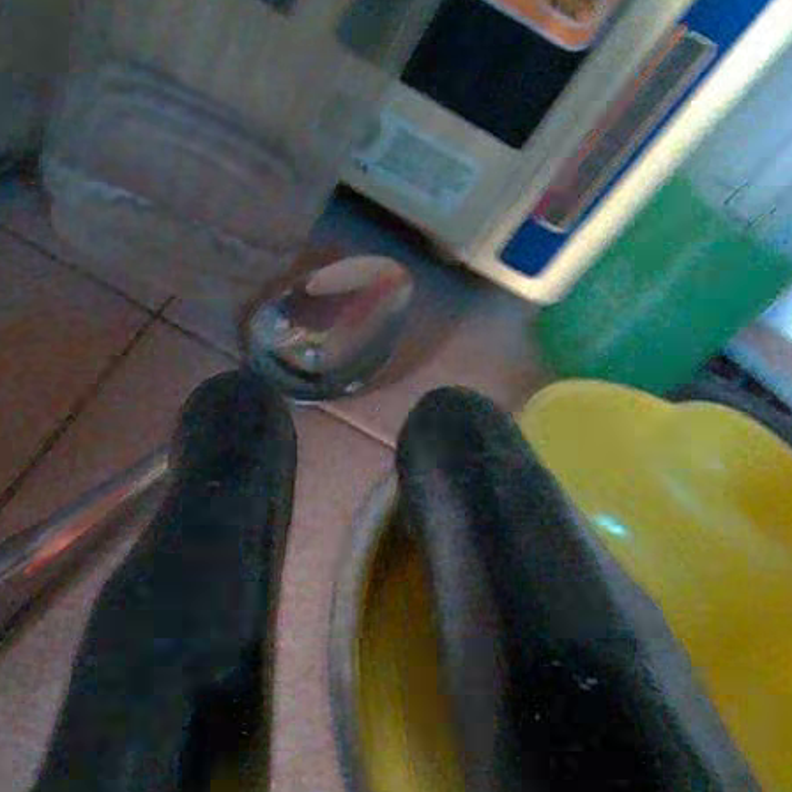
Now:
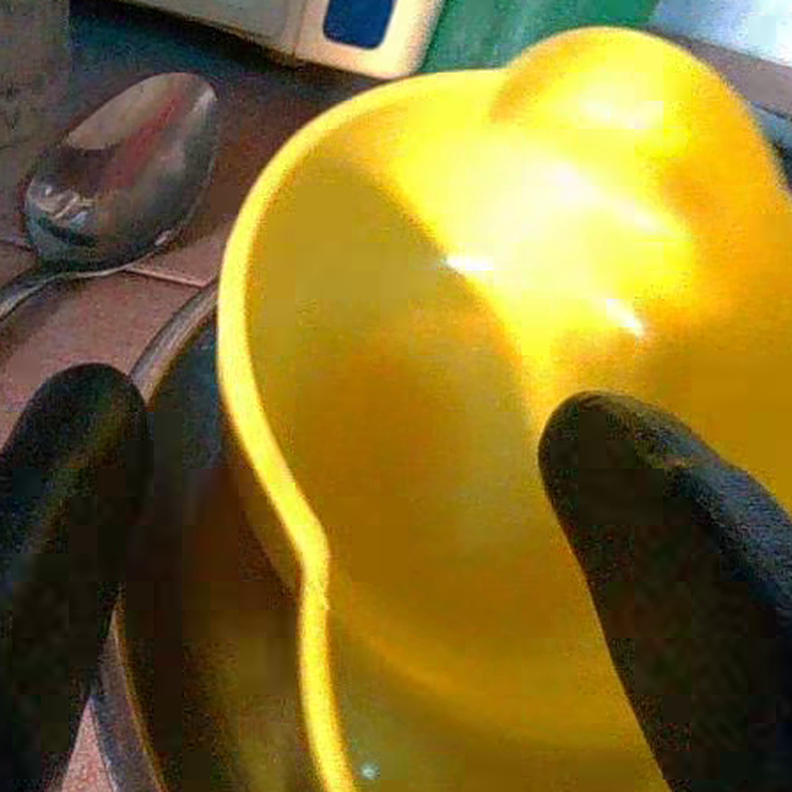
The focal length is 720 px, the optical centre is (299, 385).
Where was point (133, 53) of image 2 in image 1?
[335, 222]
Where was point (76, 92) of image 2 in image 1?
[292, 245]
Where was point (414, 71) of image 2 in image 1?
[554, 302]
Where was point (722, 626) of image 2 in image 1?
on the gripper
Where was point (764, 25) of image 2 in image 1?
out of view
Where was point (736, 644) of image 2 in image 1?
on the gripper
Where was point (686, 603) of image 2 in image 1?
on the gripper
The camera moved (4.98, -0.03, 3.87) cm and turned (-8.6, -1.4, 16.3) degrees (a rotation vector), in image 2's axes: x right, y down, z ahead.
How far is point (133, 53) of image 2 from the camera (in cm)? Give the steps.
Match in image 1: (335, 222)
Lens distortion: small
With the camera's turn undone = (335, 222) rotated by (8.6, 1.4, -16.3) degrees = (289, 98)
Disparity in x = 289 - 133 = 156 px
Pixels from centre = 289 - 299 = -10 px
Depth = (focal length * move right - pixels from centre * move ahead) / disparity = (720 * 4.98 - (-10) * 3.87) / 156 = (3585.6 - (-38.7)) / 156 = 3624.3 / 156 = 23.2 cm
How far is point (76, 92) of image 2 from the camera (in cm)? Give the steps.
Match in image 1: (292, 245)
Lens distortion: small
With the camera's turn undone = (292, 245) rotated by (8.6, 1.4, -16.3) degrees = (253, 136)
Disparity in x = 253 - 76 = 177 px
Pixels from centre = 253 - 299 = -46 px
Depth = (focal length * move right - pixels from centre * move ahead) / disparity = (720 * 4.98 - (-46) * 3.87) / 177 = (3585.6 - (-178.02)) / 177 = 3763.62 / 177 = 21.3 cm
